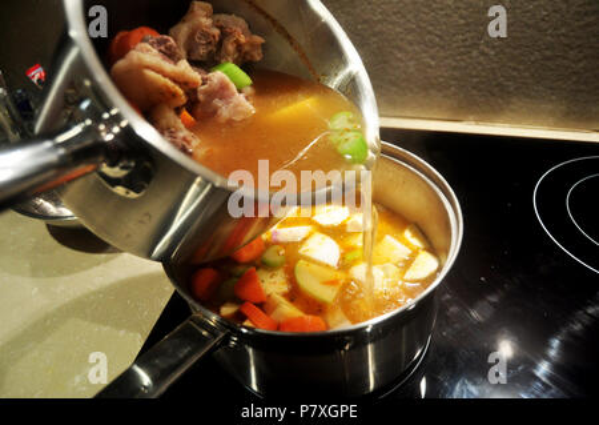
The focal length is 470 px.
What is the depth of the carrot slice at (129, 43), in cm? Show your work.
Endpoints: (109, 59), (156, 30)
Actual size ~ 3.1 cm
Apparent size = sqrt((156 - 109)**2 + (59 - 30)**2) = 55 px
Depth = focal length * actual size / apparent size = 470 * 3.1 / 55 = 26.5 cm
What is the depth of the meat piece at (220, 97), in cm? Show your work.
Endpoints: (192, 108), (255, 108)
Actual size ~ 3.8 cm
Apparent size = 255 - 192 = 63 px
Depth = focal length * actual size / apparent size = 470 * 3.8 / 63 = 28.3 cm
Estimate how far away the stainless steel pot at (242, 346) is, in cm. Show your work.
Endpoints: (100, 397), (456, 196)
Actual size ~ 23.6 cm
Apparent size = sqrt((456 - 100)**2 + (397 - 196)**2) = 409 px
Depth = focal length * actual size / apparent size = 470 * 23.6 / 409 = 27.1 cm
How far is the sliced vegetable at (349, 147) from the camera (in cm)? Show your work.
Endpoints: (332, 142), (366, 142)
Actual size ~ 2.0 cm
Apparent size = 366 - 332 = 34 px
Depth = focal length * actual size / apparent size = 470 * 2.0 / 34 = 27.6 cm
